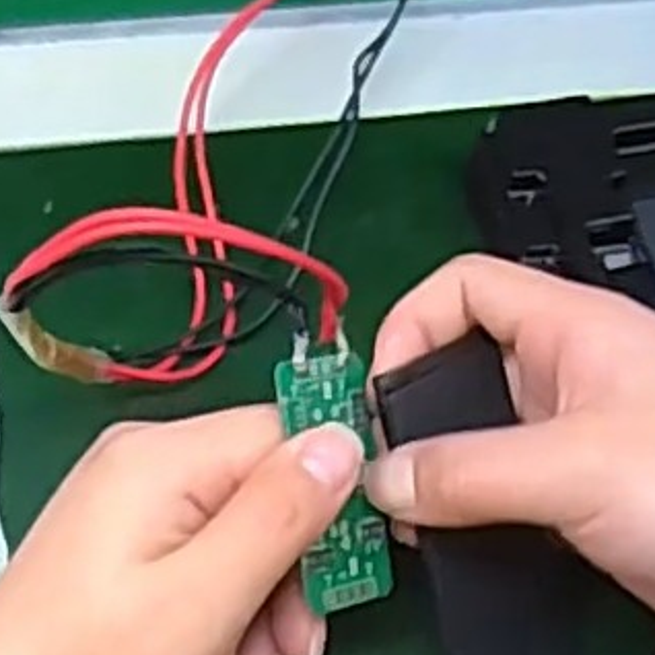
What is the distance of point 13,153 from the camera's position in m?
0.386

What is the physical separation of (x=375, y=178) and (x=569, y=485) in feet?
0.538

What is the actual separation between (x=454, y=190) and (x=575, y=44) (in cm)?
8.0

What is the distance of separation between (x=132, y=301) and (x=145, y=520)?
121mm

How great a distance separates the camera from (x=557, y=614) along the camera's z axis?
1.040 feet

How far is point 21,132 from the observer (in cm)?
38.9

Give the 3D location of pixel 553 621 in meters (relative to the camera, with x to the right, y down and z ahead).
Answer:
(0.057, 0.074, 0.316)

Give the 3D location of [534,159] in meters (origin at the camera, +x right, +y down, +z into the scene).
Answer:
(0.059, -0.048, 0.372)

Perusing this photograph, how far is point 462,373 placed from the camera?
298 millimetres

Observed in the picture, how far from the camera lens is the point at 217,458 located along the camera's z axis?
265mm

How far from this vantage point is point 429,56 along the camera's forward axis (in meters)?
0.415

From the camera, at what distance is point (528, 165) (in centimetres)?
37.0

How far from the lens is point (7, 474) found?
330 mm

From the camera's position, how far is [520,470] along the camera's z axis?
0.837ft

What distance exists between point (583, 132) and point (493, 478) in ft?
0.505

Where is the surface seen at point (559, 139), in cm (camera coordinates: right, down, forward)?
(6.7, -5.5, 37.6)

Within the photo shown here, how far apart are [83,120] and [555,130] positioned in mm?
144

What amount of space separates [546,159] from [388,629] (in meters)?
0.144
